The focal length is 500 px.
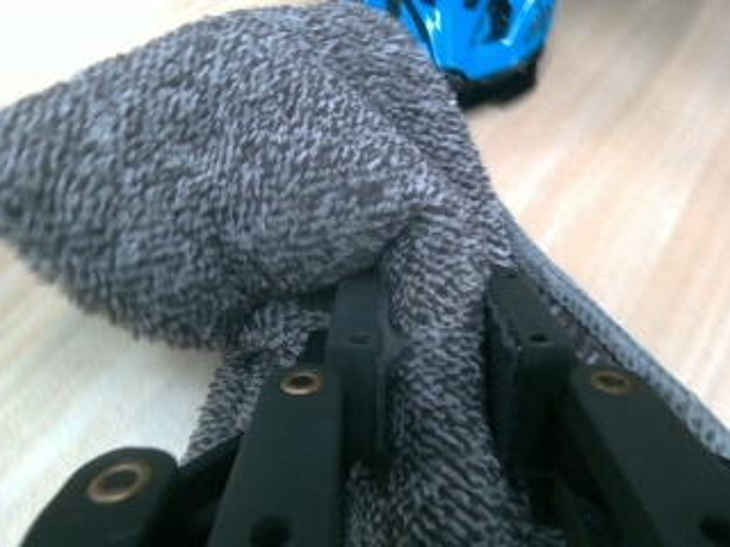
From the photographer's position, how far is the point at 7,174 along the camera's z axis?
74 millimetres

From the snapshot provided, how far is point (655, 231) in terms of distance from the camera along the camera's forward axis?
0.489ft

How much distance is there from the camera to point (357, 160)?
3.23 inches

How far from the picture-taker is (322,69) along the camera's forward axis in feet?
0.29

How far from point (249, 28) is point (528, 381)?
0.08 meters

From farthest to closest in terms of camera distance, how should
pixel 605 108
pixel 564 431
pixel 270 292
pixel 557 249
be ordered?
1. pixel 605 108
2. pixel 557 249
3. pixel 270 292
4. pixel 564 431

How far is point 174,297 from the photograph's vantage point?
8.4cm

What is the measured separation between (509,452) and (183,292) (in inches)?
2.30

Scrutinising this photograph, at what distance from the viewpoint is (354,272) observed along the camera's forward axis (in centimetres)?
8.9

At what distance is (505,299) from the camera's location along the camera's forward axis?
80 millimetres

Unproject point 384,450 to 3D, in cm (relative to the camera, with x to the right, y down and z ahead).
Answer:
(0.3, 2.7, 7.6)

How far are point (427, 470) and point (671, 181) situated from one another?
137 millimetres

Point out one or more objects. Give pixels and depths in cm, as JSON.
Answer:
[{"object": "cloth", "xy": [240, 172], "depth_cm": 8.3}]

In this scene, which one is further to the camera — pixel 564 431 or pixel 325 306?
pixel 325 306

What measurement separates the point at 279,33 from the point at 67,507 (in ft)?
0.27

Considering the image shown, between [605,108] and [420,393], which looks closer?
[420,393]

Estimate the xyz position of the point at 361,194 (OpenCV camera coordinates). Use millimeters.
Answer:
(-1, -13, 82)

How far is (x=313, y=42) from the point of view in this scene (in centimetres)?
9.4
